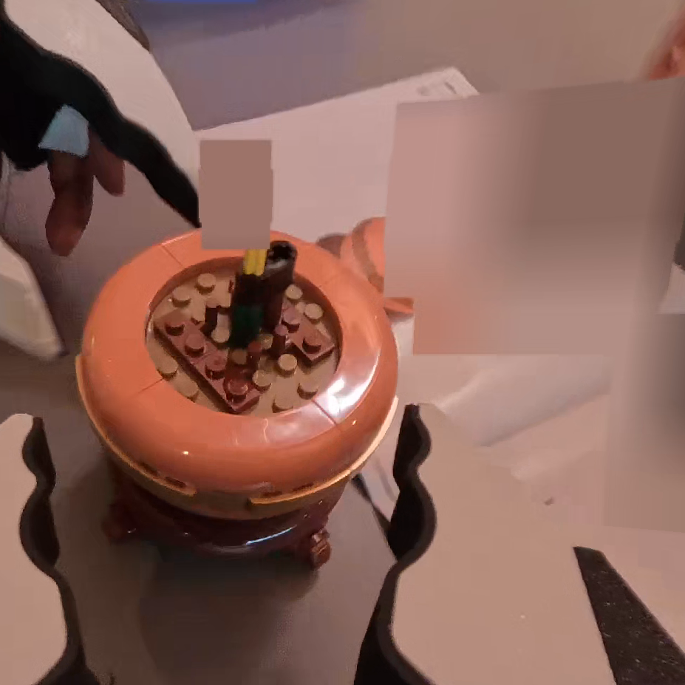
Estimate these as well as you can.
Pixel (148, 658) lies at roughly 0.155 m from the camera.
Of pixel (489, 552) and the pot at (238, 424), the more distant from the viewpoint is the pot at (238, 424).
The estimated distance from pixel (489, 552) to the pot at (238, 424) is 0.062 m.
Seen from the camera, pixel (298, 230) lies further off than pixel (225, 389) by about 0.140 m.
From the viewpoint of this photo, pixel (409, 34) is 0.390 m away.
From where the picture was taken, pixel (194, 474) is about 0.123 m away.
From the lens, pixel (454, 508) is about 0.096 m away.
